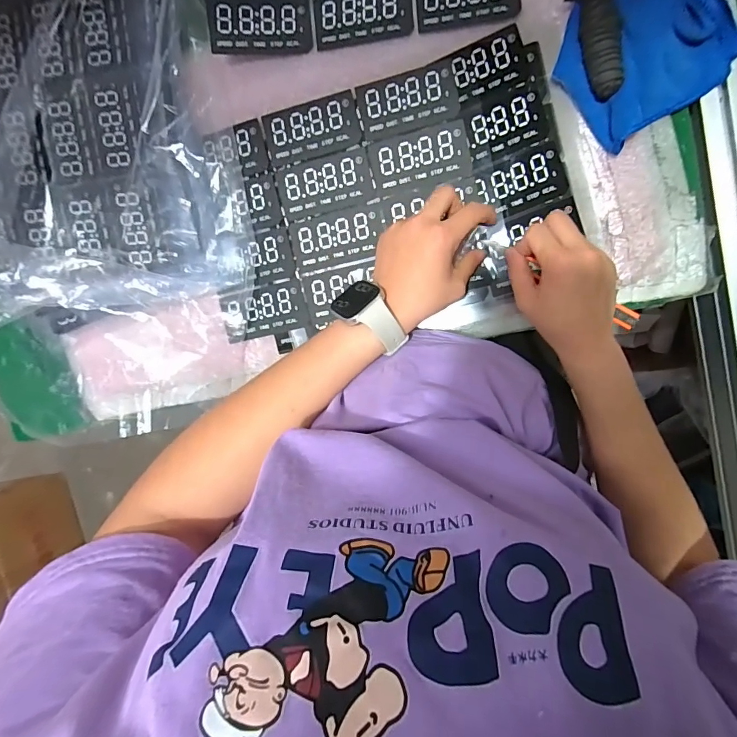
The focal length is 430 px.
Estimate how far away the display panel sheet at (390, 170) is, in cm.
40.8
